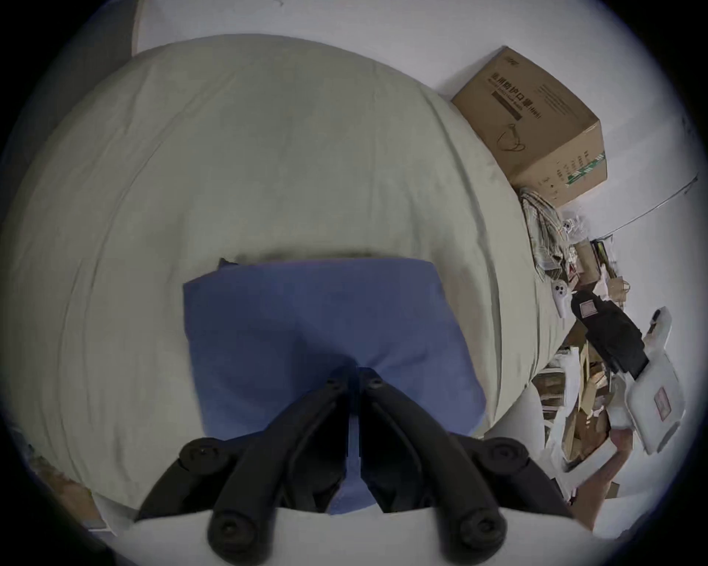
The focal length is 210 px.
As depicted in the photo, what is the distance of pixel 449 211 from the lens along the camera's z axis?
11.11 inches

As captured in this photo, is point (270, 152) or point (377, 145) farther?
point (377, 145)

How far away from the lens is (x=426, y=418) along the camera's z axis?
0.063m

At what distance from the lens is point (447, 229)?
0.867 ft

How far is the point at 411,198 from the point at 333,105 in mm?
211

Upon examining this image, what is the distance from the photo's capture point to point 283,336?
120mm

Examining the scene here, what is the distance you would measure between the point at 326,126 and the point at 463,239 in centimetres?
25.2

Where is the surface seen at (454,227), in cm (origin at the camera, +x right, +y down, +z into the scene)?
(14.6, -8.2, 27.5)

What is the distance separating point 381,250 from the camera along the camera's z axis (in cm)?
20.2

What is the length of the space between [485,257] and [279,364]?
320 mm

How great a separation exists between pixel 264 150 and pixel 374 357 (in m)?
0.226

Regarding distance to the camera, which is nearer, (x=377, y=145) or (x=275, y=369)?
(x=275, y=369)

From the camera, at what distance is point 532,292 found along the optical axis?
0.366m

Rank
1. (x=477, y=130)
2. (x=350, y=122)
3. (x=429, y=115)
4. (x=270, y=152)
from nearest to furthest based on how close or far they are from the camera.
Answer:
(x=270, y=152) < (x=350, y=122) < (x=429, y=115) < (x=477, y=130)

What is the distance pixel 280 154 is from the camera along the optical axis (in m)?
0.188

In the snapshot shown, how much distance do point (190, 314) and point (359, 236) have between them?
156 mm

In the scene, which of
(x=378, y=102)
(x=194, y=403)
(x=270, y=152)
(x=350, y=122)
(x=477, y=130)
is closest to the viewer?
(x=194, y=403)

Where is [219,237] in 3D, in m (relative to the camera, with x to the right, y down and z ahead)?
(-0.106, -0.036, 0.141)

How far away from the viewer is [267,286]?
125 mm

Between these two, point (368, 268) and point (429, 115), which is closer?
point (368, 268)

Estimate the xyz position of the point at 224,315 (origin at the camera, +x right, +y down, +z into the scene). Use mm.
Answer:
(-79, 19, 112)

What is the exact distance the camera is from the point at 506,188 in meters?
0.515

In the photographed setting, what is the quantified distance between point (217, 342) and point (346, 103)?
39.8 cm
